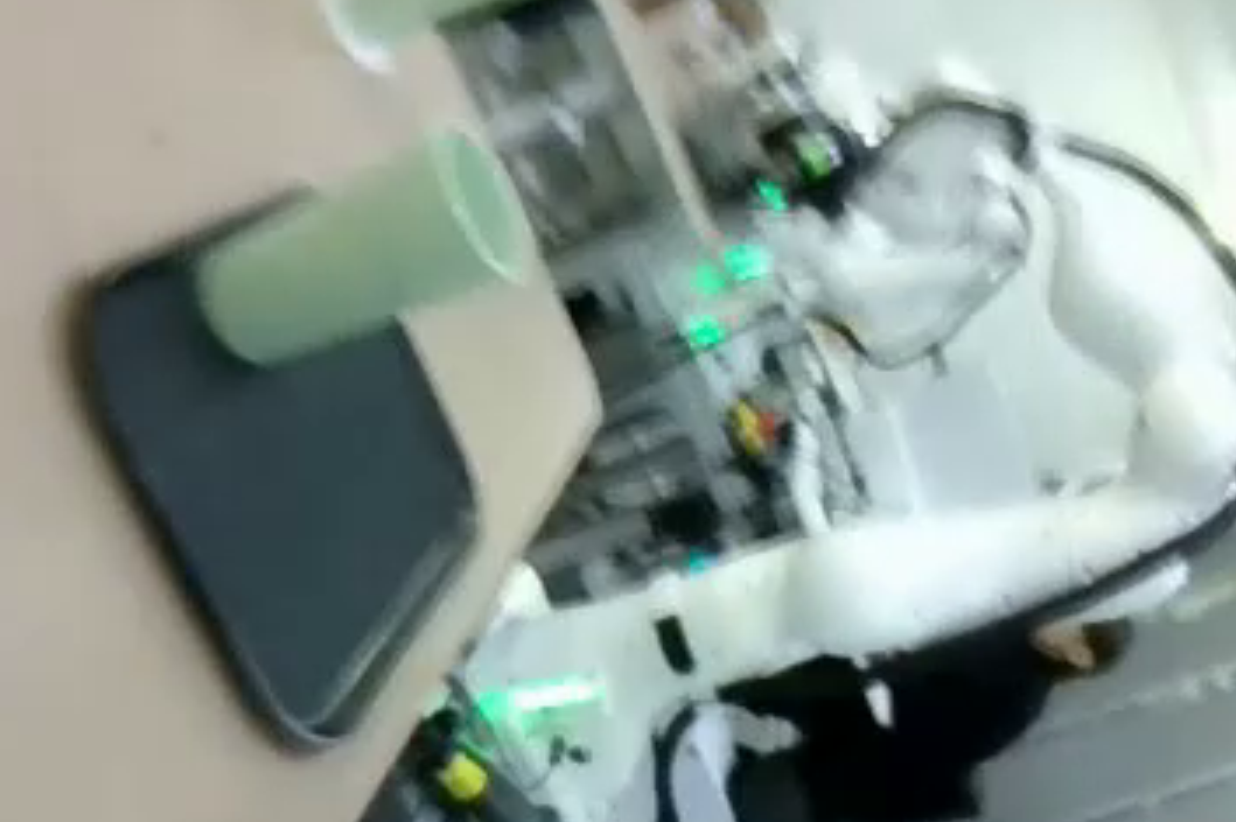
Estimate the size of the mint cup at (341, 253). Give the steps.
Real size ~ 17.7 cm
Edge pixels: (202, 302), (513, 195)
Size in the image = sqrt((513 - 202)**2 + (302 - 195)**2) = 329 px
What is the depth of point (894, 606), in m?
1.038
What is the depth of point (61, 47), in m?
0.597
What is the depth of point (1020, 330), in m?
5.059
